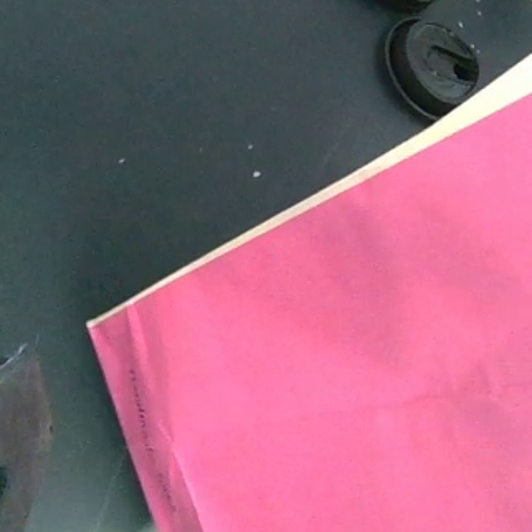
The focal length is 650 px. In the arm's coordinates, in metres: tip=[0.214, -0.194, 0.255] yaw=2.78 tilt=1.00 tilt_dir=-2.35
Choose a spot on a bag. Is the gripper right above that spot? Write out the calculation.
Bag: pixel (466, 432)
Going straight down, the gripper lands at: (46, 440)
Offset right in the picture ≈ 0.049 m
Offset up in the picture ≈ -0.002 m
Picture right, in the arm's axes = (cos(yaw), sin(yaw)) = (cos(2.78), sin(2.78)) = (-0.935, 0.354)
Picture up, in the arm's axes = (-sin(yaw), cos(yaw)) = (-0.354, -0.935)
Move = offset right · picture right + offset up · picture up = 0.049 · (-0.935, 0.354) + (-0.002) · (-0.354, -0.935) = (-0.045, 0.019) m
Goal = tip + move = (0.214, -0.194) + (-0.045, 0.019) = (0.169, -0.175) m
Distance to move = √((-0.045)² + 0.019²) = 0.049 m
Lined up (within 0.02 m)? 0.049 ≥ 0.02, so no
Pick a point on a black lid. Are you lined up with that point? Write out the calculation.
Black lid: pixel (433, 68)
Going straight down, the gripper lands at: (46, 440)
Offset right in the picture ≈ 0.216 m
Offset up in the picture ≈ 0.261 m
Picture right, in the arm's axes = (cos(yaw), sin(yaw)) = (cos(2.78), sin(2.78)) = (-0.935, 0.354)
Picture up, in the arm's axes = (-sin(yaw), cos(yaw)) = (-0.354, -0.935)
Move = offset right · picture right + offset up · picture up = 0.216 · (-0.935, 0.354) + 0.261 · (-0.354, -0.935) = (-0.294, -0.168) m
Goal = tip + move = (0.214, -0.194) + (-0.294, -0.168) = (-0.080, -0.362) m
Distance to move = √((-0.294)² + (-0.168)²) = 0.339 m
Lined up (within 0.02 m)? 0.339 ≥ 0.02, so no
